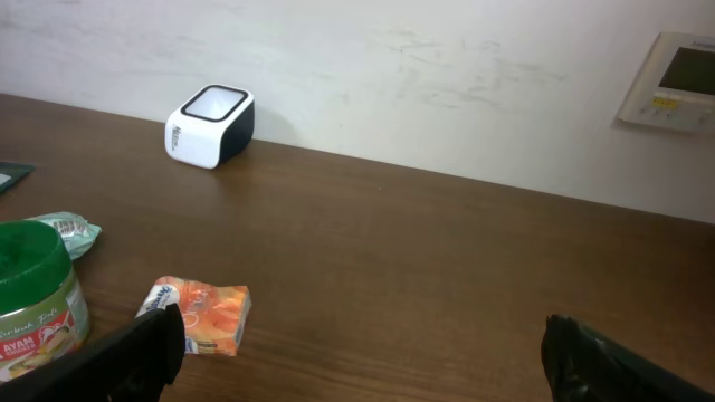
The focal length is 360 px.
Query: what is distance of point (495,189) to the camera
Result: It's about 59.7 cm away.
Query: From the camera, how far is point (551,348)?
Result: I'd estimate 9.0 cm.
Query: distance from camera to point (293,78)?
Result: Its depth is about 58.4 cm.
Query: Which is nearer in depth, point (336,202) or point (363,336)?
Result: Point (363,336), it seems.
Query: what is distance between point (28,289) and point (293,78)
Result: The distance is about 46.0 cm.
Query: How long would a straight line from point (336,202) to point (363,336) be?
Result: Roughly 21.8 cm in a straight line.
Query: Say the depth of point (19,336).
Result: Depth: 20.8 cm.
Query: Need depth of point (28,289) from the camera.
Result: Approximately 20.7 cm.
